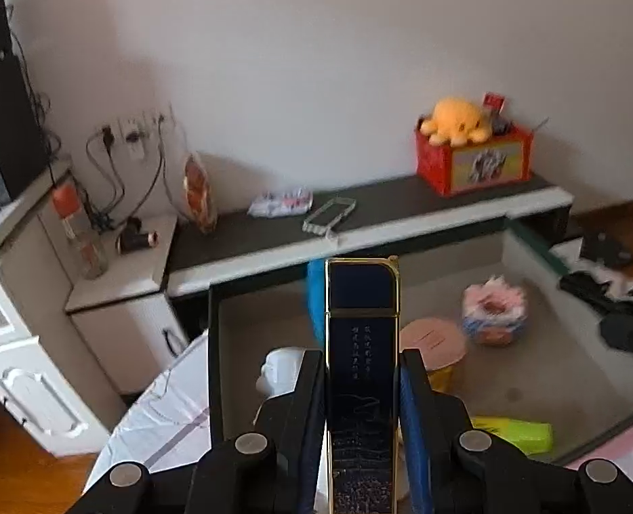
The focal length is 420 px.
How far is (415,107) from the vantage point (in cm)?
122.6

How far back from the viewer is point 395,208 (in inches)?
45.20

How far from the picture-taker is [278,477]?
0.227ft

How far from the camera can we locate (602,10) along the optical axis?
109.7 centimetres

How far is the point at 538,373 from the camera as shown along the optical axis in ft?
0.884

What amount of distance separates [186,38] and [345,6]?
456 millimetres

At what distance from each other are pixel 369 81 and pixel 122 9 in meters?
0.765

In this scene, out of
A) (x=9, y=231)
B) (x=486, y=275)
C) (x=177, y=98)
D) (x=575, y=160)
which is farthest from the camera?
(x=575, y=160)

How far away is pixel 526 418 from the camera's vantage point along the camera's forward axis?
0.241 meters

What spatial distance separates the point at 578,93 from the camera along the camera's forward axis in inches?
50.14

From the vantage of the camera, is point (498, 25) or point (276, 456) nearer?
point (276, 456)

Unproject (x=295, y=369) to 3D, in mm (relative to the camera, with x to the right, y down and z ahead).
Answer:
(-13, 68, 248)

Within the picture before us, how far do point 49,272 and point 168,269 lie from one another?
0.330 m

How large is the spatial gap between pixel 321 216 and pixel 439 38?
664 millimetres

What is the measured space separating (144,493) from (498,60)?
1454mm

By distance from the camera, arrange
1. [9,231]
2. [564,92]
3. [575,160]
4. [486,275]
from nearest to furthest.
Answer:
[486,275], [9,231], [564,92], [575,160]

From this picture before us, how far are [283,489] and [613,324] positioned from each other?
0.161m

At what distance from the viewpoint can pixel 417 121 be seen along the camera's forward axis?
4.107 feet

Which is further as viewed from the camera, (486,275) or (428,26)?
(428,26)

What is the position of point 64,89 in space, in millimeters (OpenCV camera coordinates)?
(-758, -485, 1000)

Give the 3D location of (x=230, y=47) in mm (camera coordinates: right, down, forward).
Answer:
(-250, -580, 1048)

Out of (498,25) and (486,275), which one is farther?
(498,25)

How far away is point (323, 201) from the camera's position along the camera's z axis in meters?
1.243
